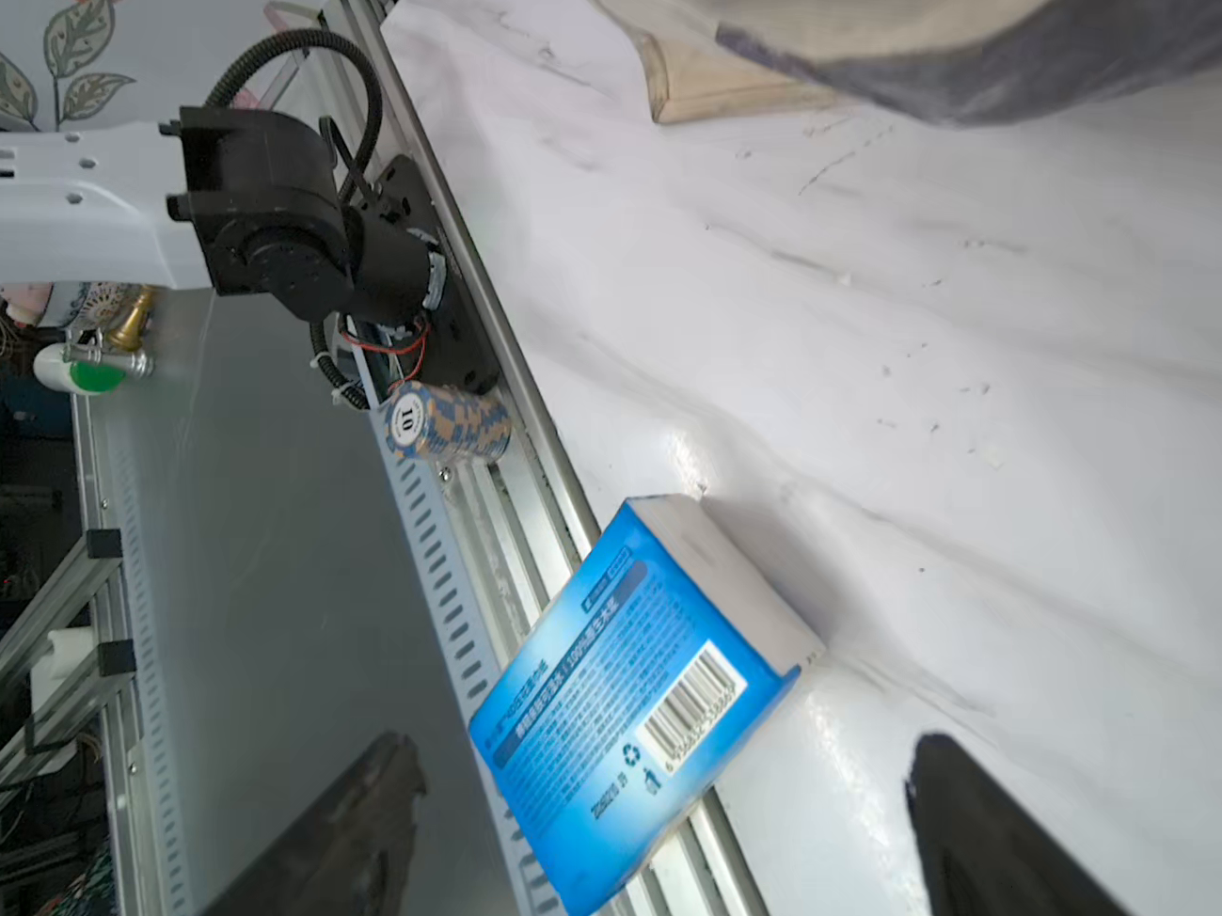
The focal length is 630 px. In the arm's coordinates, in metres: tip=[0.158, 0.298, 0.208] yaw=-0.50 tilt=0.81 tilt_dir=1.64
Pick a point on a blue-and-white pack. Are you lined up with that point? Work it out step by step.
Blue-and-white pack: at (665, 654)
Spot straight below the gripper: (893, 633)
Error right in the picture ≈ -0.073 m
Error up in the picture ≈ -0.006 m
Picture right, in the arm's axes = (cos(yaw), sin(yaw)) = (cos(-0.50), sin(-0.50)) = (0.878, -0.479)
Picture up, in the arm's axes = (-sin(yaw), cos(yaw)) = (0.479, 0.878)
Move = error right * picture right + error up * picture up = -0.073 * (0.878, -0.479) + (-0.006) * (0.479, 0.878) = (-0.067, 0.030) m
Target = tip + move = (0.158, 0.298) + (-0.067, 0.030) = (0.091, 0.328) m
Distance to move = sqrt((-0.067)^2 + 0.030^2) = 0.073 m
Lined up (within 0.02 m)? 0.073 >= 0.02, so no
